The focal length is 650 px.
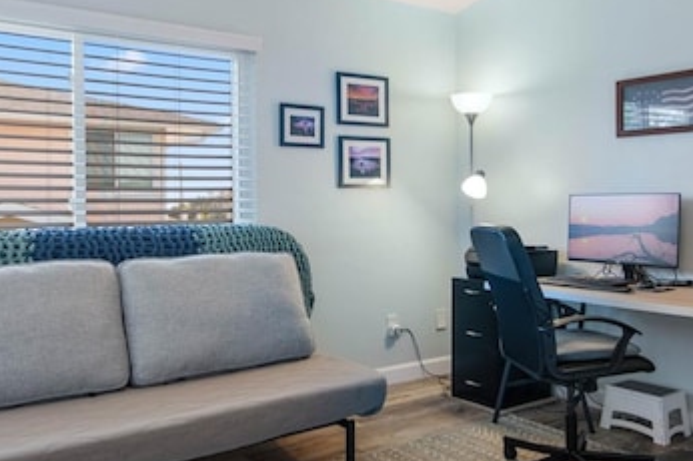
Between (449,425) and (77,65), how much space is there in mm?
2429

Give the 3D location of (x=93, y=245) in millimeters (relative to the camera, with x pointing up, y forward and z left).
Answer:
(-63, 2734, 1070)

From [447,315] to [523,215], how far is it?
0.84m

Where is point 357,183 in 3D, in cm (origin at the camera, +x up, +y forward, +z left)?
(27, 373, -6)

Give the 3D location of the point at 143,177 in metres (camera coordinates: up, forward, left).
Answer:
(0.26, 3.13, 0.99)

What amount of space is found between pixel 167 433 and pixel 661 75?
2720mm

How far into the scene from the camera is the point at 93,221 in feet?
9.82

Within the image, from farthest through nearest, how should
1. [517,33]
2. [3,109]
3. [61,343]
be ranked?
1. [517,33]
2. [3,109]
3. [61,343]

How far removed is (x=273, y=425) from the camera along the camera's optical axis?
2.35m

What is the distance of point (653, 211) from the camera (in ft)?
10.0

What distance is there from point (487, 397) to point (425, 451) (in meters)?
0.75

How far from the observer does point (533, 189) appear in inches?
148

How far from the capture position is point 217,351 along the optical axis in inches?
104

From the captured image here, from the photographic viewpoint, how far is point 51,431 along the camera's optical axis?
202cm

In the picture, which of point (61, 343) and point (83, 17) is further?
point (83, 17)

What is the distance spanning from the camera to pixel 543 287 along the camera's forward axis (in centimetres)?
309

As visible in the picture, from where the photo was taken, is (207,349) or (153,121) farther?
(153,121)

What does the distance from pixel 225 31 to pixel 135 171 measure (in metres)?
0.84

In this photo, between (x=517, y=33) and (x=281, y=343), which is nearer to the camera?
(x=281, y=343)

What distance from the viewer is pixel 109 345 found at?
2444 millimetres

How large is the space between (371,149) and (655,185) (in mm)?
1519

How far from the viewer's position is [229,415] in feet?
7.37

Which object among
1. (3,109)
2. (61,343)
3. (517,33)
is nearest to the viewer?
(61,343)
